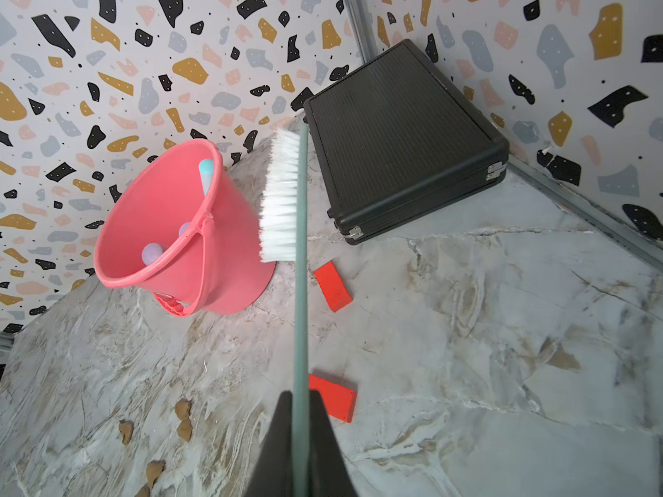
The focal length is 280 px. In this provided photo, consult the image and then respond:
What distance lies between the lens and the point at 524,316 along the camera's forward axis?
0.297m

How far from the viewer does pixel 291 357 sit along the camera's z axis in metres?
0.362

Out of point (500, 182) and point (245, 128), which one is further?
point (245, 128)

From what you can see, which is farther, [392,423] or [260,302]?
[260,302]

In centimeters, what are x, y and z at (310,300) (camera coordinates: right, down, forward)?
(-3.1, 6.8, 39.0)

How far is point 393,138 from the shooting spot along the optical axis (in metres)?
0.389

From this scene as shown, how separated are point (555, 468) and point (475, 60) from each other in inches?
17.03

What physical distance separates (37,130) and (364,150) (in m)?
0.608

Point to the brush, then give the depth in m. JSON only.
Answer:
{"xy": [280, 202], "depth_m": 0.120}

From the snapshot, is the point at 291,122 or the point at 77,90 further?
the point at 291,122

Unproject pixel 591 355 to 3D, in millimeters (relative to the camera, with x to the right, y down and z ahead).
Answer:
(220, 85, 267)

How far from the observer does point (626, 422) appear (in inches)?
9.52

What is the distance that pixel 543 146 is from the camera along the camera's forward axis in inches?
15.23

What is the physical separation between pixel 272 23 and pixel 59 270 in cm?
75.7

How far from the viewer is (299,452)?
69mm

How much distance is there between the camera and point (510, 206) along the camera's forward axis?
353 mm

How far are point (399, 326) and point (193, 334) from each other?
0.327 meters

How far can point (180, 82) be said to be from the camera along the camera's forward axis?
0.522 meters
